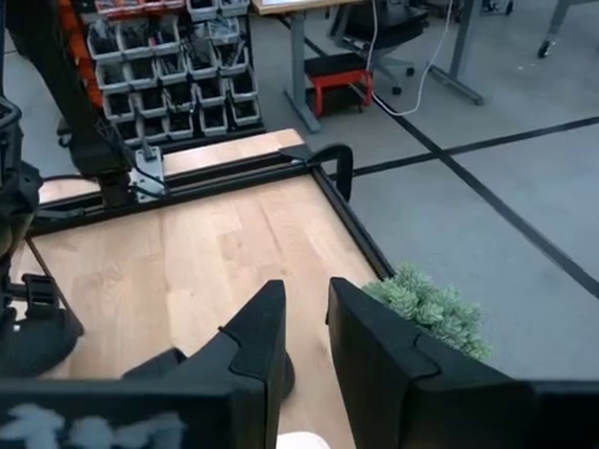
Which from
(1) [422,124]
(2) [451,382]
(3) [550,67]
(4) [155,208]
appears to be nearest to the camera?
(2) [451,382]

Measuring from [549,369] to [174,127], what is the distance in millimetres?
2179

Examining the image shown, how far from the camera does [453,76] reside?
317.3 cm

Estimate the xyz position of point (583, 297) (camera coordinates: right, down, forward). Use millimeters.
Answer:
(1113, 288, 1680)

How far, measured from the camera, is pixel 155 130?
2393 mm

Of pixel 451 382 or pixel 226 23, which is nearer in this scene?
pixel 451 382

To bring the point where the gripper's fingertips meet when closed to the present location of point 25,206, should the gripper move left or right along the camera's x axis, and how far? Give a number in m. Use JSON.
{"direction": "left", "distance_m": 0.247}

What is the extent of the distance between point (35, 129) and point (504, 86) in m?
3.477

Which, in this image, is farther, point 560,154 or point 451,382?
point 560,154

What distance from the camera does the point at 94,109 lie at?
57.9 cm

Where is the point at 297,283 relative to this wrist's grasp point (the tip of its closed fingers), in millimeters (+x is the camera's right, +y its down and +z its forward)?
(-5, 68, 485)

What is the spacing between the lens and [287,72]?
3.420 metres

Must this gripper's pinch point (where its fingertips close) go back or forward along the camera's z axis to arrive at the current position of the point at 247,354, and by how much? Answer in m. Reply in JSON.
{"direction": "back", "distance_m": 0.046}

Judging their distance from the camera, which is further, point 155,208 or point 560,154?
point 560,154

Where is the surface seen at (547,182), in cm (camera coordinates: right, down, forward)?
(130.0, -22.1, 224.0)

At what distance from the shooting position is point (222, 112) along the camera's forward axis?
2.432m

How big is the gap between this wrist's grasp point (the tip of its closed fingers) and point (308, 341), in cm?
43.4

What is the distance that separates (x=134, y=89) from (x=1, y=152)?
210.2cm

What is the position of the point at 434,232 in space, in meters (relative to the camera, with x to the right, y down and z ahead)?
(0.635, 0.038, 1.973)

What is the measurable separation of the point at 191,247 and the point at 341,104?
8.245 ft

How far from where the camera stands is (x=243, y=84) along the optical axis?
93.99 inches

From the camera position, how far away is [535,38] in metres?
3.845

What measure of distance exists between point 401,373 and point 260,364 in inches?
0.84

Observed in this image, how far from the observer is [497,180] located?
2.271m

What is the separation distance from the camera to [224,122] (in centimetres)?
246.8

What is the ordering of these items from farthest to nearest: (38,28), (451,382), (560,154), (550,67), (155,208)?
(550,67)
(560,154)
(155,208)
(38,28)
(451,382)

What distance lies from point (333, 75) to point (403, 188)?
0.984 meters
